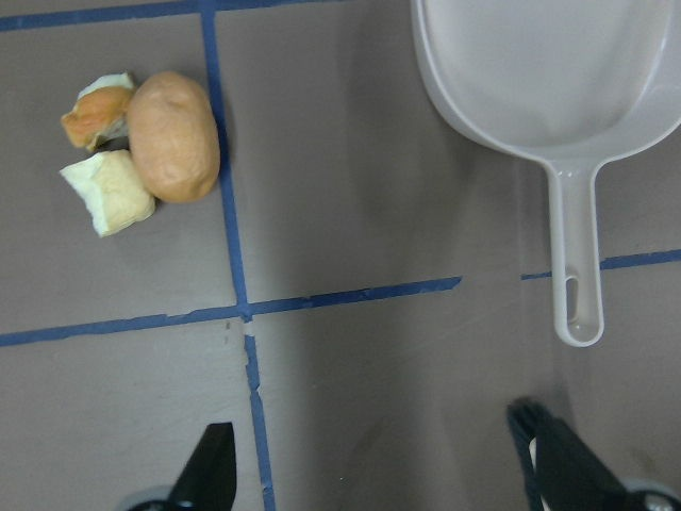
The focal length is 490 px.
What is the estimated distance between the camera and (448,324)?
0.42 meters

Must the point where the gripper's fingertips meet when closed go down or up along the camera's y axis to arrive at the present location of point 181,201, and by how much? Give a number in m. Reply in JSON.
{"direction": "up", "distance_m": 0.098}

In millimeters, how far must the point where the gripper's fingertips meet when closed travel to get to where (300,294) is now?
255

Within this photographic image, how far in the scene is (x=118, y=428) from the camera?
41.3cm

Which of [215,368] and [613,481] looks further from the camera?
[215,368]

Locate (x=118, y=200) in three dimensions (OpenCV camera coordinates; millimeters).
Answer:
(-159, -40, 350)

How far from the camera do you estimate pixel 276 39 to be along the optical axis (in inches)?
15.07

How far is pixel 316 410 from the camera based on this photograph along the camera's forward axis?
0.42 m

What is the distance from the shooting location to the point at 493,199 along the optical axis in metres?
0.41

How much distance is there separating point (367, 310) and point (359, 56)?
0.20 m

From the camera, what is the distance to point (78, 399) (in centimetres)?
40.8

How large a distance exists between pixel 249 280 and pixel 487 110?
23.8 centimetres

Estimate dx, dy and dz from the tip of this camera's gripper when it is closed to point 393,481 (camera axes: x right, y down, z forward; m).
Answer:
(0.032, 0.141, 0.276)

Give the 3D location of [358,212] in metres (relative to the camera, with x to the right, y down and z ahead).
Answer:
(0.012, -0.037, 0.404)

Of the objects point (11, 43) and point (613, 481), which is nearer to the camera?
point (613, 481)

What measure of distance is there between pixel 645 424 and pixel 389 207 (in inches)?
12.08

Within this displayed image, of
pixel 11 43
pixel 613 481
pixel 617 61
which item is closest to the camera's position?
pixel 613 481

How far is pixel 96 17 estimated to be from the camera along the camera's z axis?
1.221 ft

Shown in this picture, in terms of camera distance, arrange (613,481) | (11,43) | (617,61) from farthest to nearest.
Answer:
(617,61) → (11,43) → (613,481)

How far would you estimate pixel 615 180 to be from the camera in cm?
41.5

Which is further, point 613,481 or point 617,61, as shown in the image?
point 617,61

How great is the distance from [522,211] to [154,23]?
32.8cm

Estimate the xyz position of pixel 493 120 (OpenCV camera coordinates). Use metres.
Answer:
(0.121, -0.111, 0.400)

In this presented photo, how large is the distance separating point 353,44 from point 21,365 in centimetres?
37.2

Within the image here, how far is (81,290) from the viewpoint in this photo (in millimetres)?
397

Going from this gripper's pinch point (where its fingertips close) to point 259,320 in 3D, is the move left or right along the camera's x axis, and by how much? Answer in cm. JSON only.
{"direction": "left", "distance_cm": 8.2}

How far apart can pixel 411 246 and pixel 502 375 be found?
140 mm
